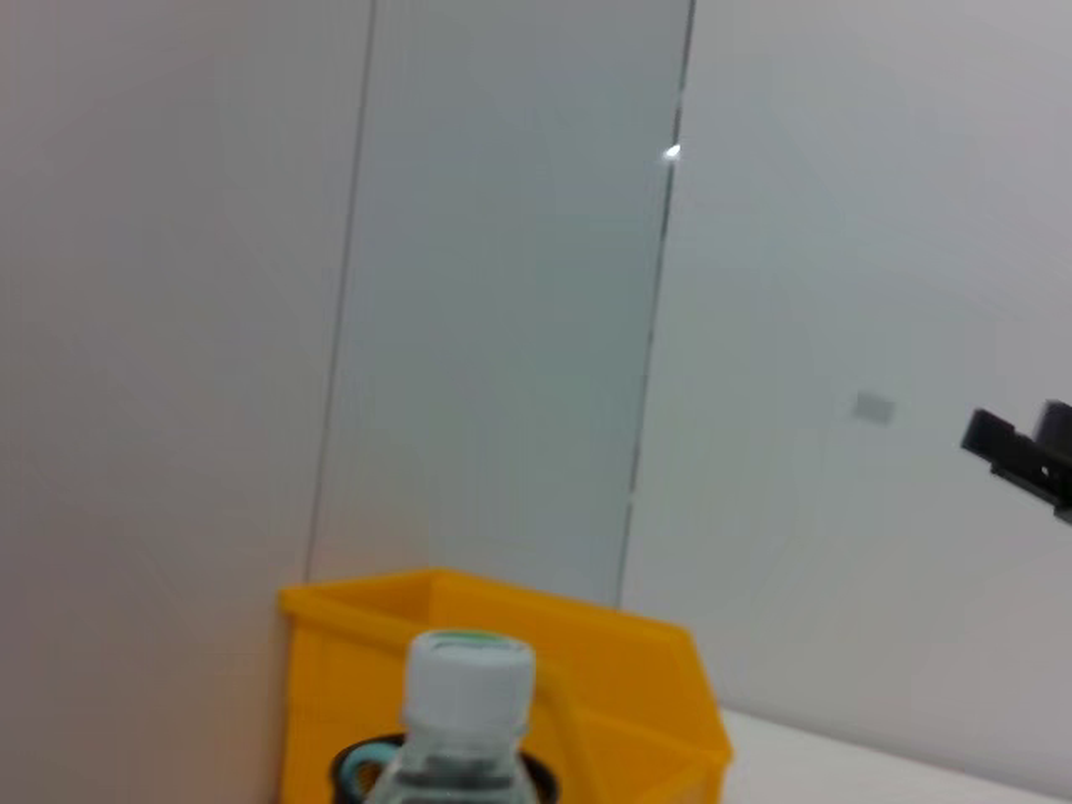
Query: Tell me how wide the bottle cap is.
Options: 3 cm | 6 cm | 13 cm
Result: 3 cm
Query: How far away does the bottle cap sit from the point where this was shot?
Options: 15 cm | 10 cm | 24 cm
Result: 24 cm
